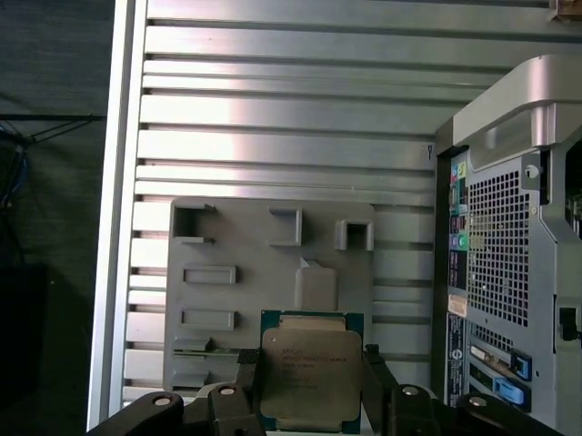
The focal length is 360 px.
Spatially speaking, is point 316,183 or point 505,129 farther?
point 316,183

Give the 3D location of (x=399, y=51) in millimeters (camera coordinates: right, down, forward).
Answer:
(123, -191, 401)

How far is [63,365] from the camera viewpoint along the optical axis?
1219mm

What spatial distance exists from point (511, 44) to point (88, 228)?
1298 mm

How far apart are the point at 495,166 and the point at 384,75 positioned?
0.172 m

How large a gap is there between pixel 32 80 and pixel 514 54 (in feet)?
5.012

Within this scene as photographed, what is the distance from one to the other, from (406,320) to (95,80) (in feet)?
4.520

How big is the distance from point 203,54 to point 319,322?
1.160ft

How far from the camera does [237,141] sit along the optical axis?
397mm

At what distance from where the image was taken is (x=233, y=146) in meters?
0.397

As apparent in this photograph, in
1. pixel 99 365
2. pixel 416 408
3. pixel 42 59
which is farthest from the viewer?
pixel 42 59

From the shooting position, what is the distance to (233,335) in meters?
0.378

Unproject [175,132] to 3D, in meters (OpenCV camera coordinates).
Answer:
(-0.126, -0.099, 0.399)

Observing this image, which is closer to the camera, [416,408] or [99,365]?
[416,408]

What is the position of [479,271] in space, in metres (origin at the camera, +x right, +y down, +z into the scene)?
(0.164, 0.043, 0.310)

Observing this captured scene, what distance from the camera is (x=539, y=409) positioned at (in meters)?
0.227

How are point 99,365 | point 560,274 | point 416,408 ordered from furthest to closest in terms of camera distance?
point 99,365 → point 560,274 → point 416,408

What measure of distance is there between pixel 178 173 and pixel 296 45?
193 mm

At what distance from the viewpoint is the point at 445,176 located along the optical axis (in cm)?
37.3

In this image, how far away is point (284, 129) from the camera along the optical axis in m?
0.398

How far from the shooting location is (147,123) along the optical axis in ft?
1.320

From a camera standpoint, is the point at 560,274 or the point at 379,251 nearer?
the point at 560,274

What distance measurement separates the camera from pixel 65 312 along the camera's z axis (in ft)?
4.036
